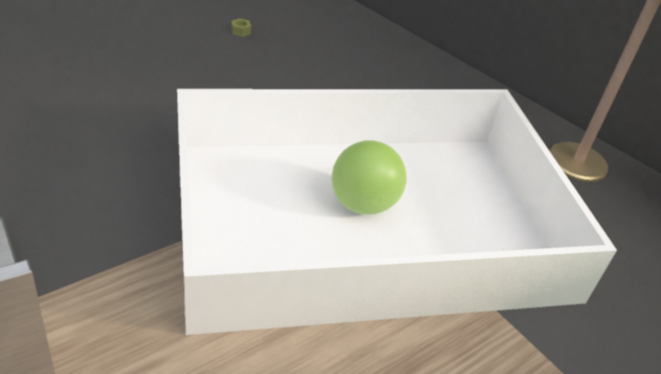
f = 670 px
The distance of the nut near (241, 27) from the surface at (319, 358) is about 55 cm.
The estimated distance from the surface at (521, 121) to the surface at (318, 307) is 33 cm.
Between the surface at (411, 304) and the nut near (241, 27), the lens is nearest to the surface at (411, 304).
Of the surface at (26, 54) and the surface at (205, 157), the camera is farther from the surface at (26, 54).
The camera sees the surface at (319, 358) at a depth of 56 cm.
